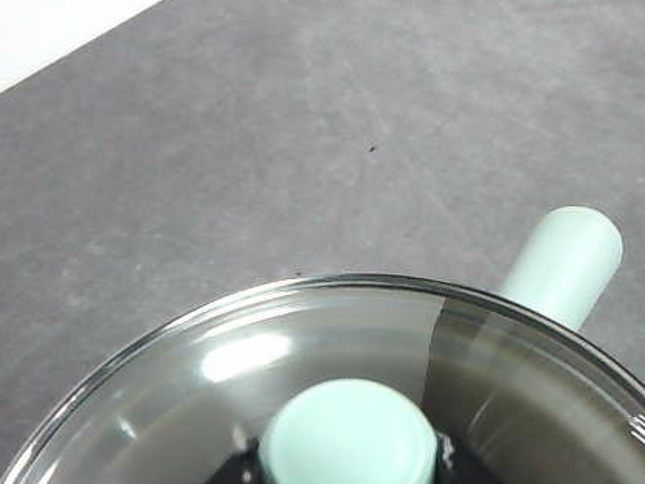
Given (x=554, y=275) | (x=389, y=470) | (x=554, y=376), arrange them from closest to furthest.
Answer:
(x=389, y=470), (x=554, y=376), (x=554, y=275)

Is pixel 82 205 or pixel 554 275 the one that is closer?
pixel 554 275

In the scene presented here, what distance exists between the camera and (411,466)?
105mm

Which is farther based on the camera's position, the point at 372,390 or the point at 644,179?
the point at 644,179

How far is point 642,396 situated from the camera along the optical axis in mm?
162

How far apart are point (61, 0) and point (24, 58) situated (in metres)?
0.055

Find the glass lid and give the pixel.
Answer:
(572,430)

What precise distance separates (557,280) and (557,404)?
0.063 metres

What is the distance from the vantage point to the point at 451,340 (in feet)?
0.613

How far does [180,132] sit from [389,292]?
348 millimetres

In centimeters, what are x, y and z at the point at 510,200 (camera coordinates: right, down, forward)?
(11.7, -2.5, 43.5)

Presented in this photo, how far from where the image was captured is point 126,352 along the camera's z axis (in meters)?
0.180

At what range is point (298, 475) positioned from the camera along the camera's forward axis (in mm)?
105

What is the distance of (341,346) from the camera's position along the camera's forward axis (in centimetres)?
19.2

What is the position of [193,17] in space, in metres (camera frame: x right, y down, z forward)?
(-0.112, -0.193, 0.632)

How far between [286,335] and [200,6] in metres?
0.520

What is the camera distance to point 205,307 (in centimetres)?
19.0

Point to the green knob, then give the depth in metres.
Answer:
[352, 464], 0.106 metres

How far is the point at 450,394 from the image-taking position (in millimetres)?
184
